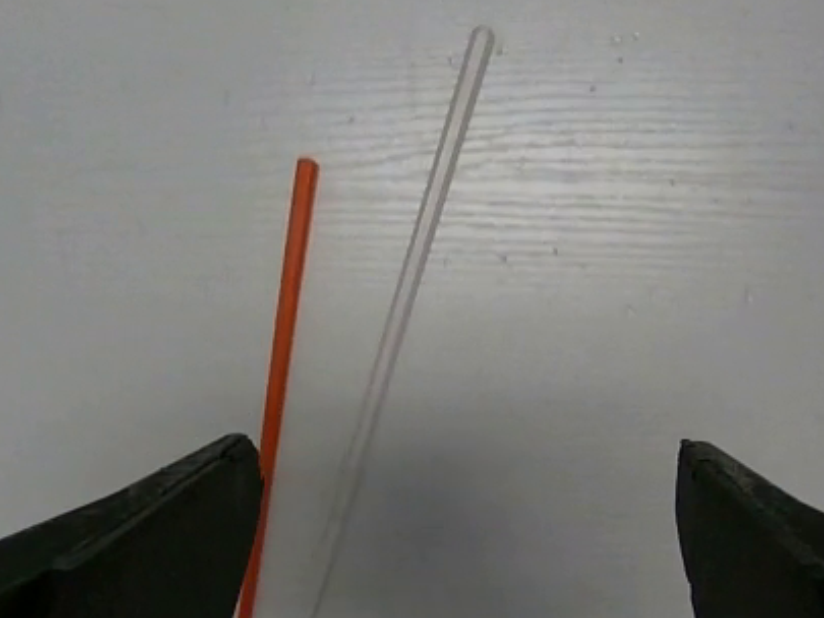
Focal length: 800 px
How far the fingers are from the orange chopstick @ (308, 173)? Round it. Roughly 17 cm.
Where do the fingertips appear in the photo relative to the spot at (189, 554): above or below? Above.
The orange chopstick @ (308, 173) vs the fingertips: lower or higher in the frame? Higher.
